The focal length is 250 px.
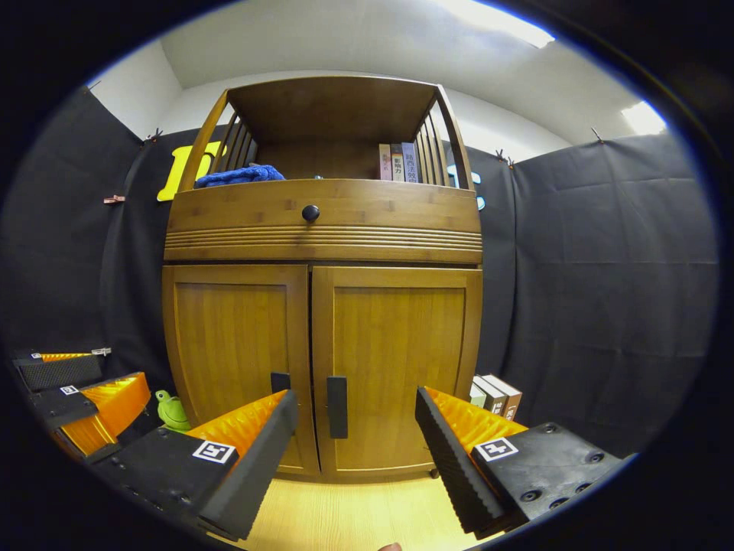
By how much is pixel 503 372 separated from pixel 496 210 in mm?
898

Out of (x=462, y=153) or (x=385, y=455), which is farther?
(x=462, y=153)

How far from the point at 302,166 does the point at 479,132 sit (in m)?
1.06

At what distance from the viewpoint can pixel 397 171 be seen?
60.1 cm

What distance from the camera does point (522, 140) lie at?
1.15 m

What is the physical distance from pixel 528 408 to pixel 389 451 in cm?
91.3

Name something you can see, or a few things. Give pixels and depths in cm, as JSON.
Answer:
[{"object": "cabinet", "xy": [322, 223], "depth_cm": 35.5}, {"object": "small green frog-shaped toy", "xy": [173, 411], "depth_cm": 36.1}, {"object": "folded blue cloth", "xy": [237, 175], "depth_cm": 38.2}]

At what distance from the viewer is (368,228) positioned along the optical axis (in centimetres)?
36.3

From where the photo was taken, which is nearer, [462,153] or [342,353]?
[342,353]

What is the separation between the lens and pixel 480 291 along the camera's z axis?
37.3 cm

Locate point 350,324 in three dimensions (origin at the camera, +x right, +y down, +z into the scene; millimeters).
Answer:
(-24, 82, 352)

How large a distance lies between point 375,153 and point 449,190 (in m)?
0.51

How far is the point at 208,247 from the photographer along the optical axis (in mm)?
327

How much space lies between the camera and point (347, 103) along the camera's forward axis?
1.758 ft

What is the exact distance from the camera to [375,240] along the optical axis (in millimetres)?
362

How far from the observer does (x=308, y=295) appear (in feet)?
1.15

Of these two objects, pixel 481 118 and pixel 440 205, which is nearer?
pixel 440 205

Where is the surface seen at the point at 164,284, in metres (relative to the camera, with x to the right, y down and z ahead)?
(-0.343, 0.014, 0.310)
